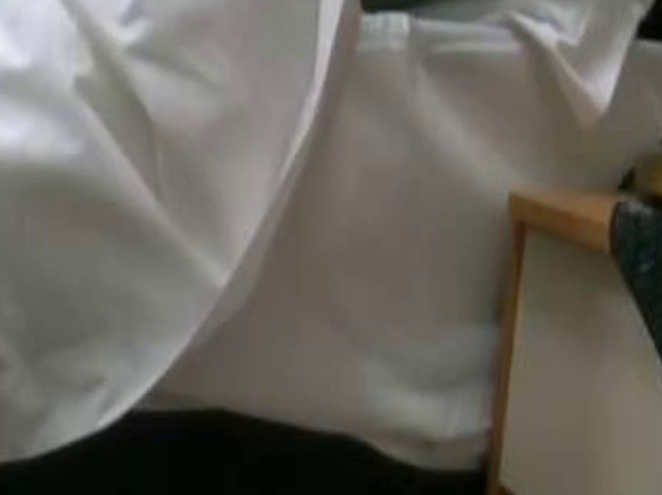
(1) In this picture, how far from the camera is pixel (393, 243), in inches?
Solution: 18.8 in.
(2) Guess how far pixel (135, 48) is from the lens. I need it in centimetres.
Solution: 34.9 cm.
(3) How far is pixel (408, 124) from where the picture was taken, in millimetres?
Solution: 468 mm.
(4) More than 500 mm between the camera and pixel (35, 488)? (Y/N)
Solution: N.
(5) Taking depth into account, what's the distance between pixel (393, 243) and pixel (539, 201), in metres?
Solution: 0.103 m.
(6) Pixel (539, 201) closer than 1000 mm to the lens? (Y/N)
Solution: Y.
